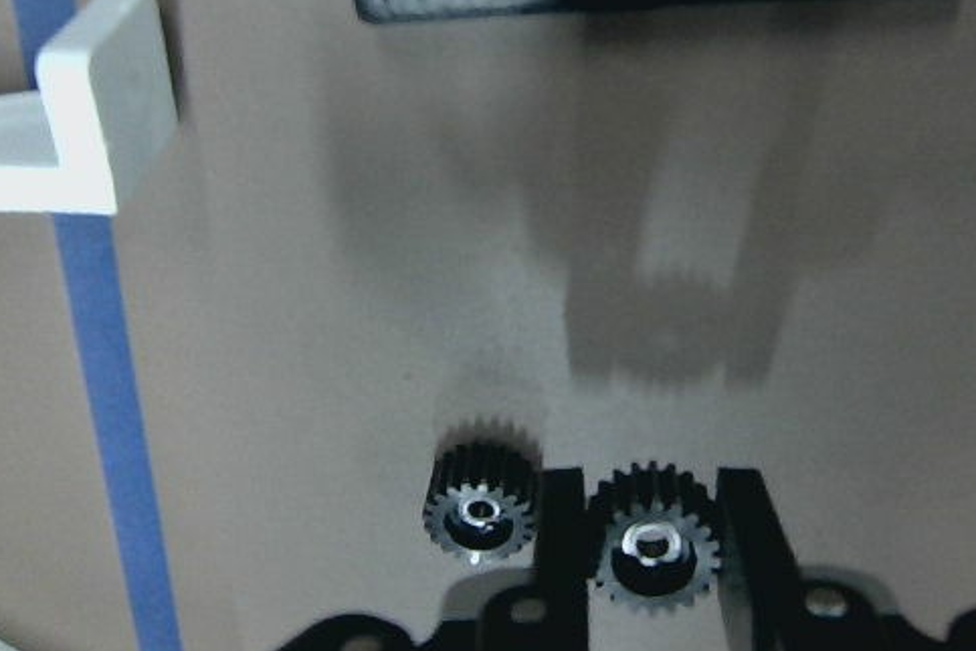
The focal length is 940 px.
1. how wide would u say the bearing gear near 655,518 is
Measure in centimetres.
1.6
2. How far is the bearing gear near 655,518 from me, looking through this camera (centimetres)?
14.1
